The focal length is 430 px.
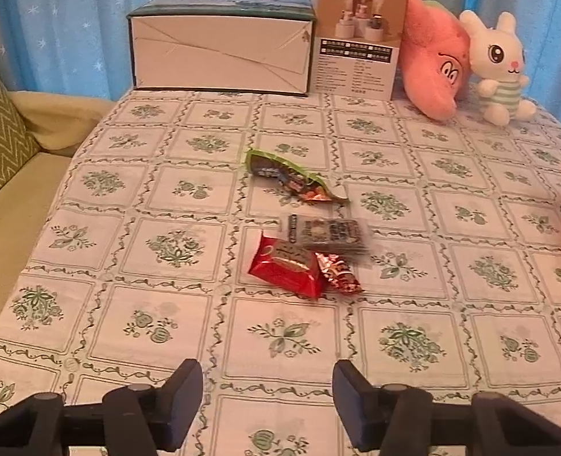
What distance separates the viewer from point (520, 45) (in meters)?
0.583

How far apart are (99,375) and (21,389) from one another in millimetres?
63

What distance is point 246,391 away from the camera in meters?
0.275

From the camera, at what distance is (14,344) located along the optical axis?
27.9 cm

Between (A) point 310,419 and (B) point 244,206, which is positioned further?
(B) point 244,206

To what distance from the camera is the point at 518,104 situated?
0.624 meters

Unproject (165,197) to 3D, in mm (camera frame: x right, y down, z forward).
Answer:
(-117, -32, 427)

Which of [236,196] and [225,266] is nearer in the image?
[225,266]

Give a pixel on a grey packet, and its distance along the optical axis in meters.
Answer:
(329, 232), 0.372 meters

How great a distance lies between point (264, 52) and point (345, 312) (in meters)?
0.421

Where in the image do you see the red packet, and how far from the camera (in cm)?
(286,263), 32.9 cm

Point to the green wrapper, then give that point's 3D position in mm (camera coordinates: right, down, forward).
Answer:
(290, 177), at (10, -51, 430)

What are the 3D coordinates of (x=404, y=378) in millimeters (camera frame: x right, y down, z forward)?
(91, 108, 289)

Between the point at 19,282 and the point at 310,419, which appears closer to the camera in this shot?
the point at 310,419

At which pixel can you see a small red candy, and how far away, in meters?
[339,270], 0.342 meters

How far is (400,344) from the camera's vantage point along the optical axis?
1.026ft

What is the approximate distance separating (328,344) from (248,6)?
1.695 feet

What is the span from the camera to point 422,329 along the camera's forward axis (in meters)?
0.324

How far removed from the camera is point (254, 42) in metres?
0.582

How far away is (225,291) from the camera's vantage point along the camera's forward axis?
34.1 centimetres

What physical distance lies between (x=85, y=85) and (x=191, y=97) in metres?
0.728
